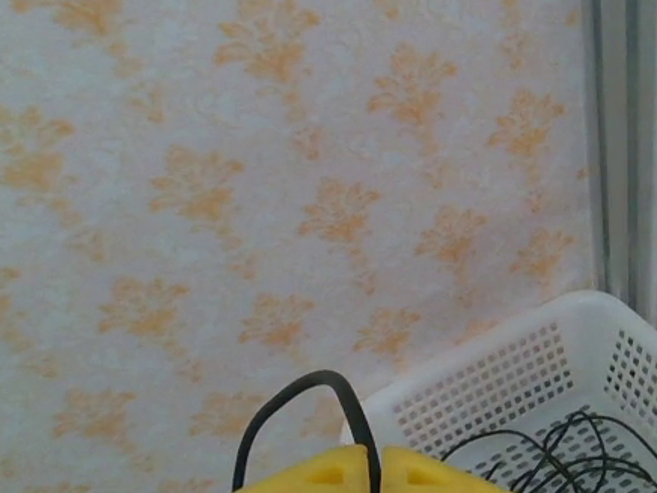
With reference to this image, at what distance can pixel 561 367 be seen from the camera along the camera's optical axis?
20.55 inches

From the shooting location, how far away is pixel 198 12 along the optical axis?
30.5cm

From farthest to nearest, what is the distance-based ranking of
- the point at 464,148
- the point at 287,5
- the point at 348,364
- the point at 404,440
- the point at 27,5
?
1. the point at 404,440
2. the point at 348,364
3. the point at 464,148
4. the point at 287,5
5. the point at 27,5

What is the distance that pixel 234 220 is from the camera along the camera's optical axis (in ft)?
1.232

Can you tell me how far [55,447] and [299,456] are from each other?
0.192m

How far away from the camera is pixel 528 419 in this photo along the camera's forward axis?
53.0 cm

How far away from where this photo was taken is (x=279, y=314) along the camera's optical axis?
1.401 feet

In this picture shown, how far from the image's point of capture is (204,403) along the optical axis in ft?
1.475

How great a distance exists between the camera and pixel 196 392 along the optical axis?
441 mm

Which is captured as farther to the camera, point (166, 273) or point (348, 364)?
point (348, 364)

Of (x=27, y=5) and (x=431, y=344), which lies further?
(x=431, y=344)

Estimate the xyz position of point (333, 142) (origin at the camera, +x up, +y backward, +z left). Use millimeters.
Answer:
(64, -366, -4)

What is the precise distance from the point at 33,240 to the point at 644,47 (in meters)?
0.381

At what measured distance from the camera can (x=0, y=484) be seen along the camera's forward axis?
1.416ft

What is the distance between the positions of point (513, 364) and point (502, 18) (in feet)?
0.966

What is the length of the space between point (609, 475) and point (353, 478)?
0.483 meters

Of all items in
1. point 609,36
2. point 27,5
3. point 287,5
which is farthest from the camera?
point 609,36

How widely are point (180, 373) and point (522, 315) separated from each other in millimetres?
286

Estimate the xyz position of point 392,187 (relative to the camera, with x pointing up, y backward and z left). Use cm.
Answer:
(4.0, -39.7, -4.4)

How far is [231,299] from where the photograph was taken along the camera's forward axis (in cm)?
40.7

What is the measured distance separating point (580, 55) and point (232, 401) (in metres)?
0.355

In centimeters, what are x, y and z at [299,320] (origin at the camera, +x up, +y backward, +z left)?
(-5.4, -43.5, 2.1)
